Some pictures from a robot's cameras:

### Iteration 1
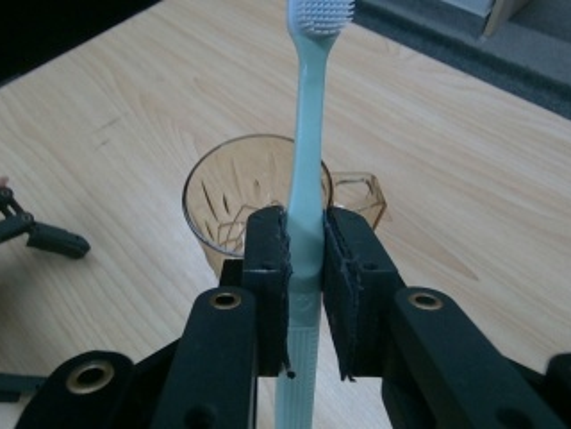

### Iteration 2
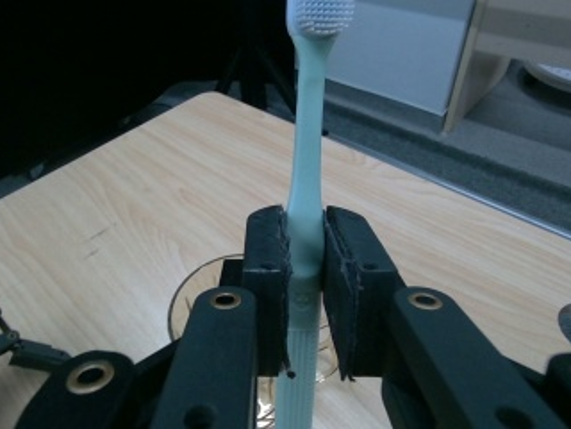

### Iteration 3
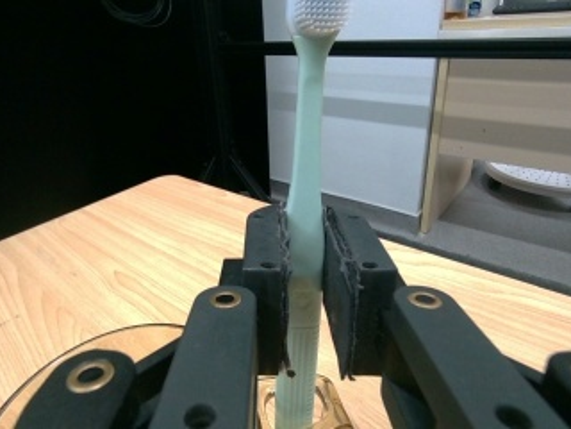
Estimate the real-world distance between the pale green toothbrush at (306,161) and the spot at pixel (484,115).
about 128.2cm
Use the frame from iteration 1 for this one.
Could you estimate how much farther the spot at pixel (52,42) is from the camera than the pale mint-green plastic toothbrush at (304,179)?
about 105.1cm
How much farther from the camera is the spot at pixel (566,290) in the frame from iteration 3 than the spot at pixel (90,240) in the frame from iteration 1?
83.1cm
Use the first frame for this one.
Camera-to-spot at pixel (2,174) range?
about 34.5cm
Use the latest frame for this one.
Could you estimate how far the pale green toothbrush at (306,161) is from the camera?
about 9.5cm
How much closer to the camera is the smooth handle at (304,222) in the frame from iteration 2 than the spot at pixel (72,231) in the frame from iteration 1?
21.1cm
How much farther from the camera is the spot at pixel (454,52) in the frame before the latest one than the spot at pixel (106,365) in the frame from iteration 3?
123.4cm
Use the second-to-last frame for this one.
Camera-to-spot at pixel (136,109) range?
about 140.7cm
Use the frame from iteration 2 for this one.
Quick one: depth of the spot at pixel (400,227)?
about 38.3cm
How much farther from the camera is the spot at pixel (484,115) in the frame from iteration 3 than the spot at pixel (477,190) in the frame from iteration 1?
88.2cm
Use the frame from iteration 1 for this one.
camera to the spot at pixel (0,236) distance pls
about 25.0cm
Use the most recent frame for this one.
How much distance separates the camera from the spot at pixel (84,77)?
about 116.8cm
